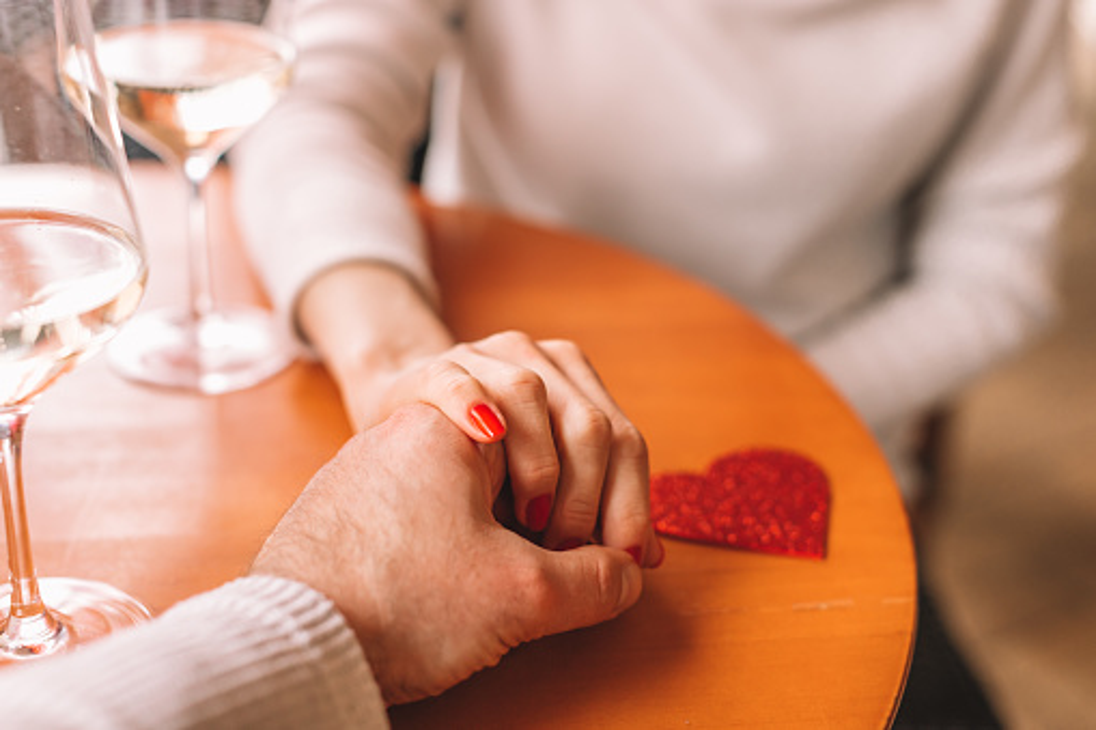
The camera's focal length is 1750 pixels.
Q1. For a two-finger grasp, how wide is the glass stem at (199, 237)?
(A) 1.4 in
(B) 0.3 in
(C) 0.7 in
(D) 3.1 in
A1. (B)

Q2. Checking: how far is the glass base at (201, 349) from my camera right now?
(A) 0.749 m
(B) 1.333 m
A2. (A)

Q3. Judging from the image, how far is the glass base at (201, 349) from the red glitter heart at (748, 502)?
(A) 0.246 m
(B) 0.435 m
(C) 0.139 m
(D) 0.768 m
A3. (A)

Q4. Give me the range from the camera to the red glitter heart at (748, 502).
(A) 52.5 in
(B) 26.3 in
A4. (B)

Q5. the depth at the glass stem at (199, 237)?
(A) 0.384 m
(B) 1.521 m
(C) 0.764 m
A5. (C)

